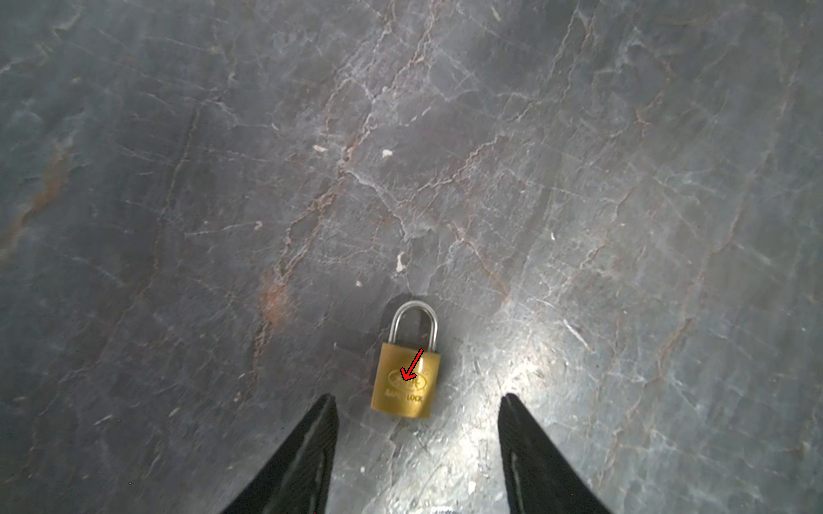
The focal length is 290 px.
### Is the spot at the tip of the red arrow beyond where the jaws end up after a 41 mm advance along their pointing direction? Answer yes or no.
No.

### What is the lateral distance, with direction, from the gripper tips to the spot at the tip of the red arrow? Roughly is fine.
Left: 3 mm.

